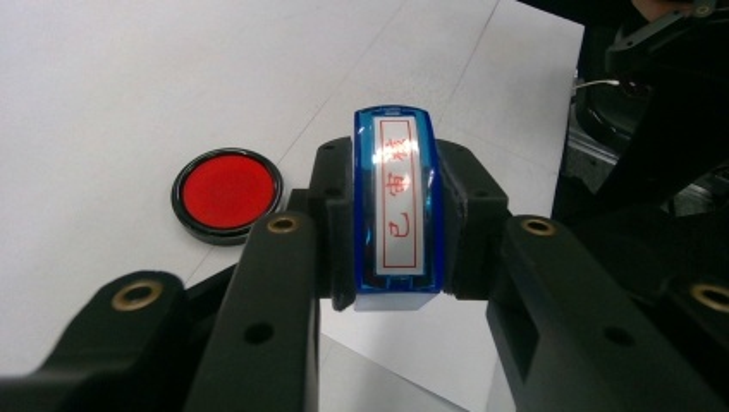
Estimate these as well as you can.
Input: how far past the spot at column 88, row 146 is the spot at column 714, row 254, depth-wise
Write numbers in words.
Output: five centimetres
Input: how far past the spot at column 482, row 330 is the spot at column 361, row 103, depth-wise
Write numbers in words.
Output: nine centimetres
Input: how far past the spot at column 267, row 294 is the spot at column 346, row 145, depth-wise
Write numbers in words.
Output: five centimetres
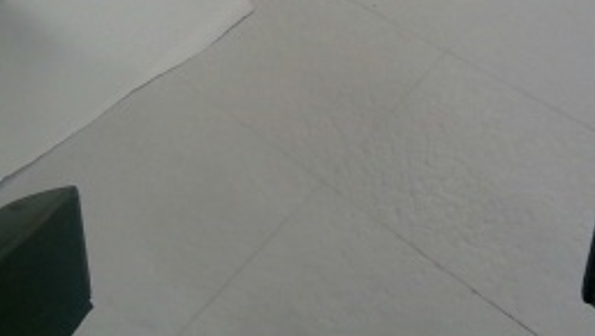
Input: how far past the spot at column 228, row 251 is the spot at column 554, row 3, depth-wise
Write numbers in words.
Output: six centimetres
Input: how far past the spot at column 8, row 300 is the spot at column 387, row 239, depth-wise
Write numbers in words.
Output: twelve centimetres
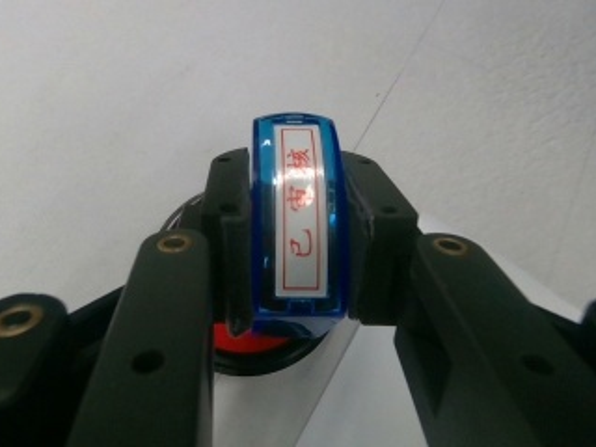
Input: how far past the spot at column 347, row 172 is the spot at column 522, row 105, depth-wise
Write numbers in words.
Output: nine centimetres
